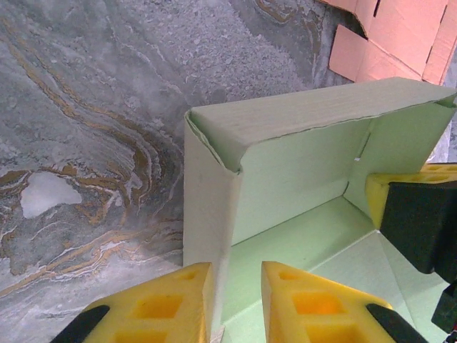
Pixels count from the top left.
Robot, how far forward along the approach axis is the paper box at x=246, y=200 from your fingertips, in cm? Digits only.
7.8

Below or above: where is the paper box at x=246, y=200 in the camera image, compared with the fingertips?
above

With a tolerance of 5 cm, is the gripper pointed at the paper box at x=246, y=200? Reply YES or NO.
YES

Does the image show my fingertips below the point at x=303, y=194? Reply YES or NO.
YES

